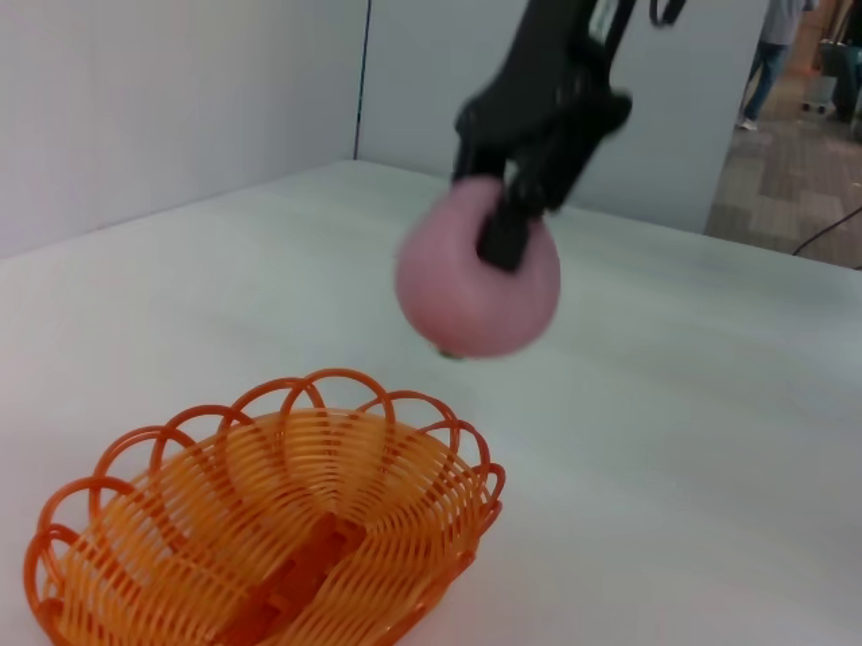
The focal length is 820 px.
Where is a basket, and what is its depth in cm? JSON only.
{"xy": [268, 530], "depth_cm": 28.0}
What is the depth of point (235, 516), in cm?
27.8
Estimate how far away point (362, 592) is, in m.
0.26
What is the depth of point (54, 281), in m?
0.48
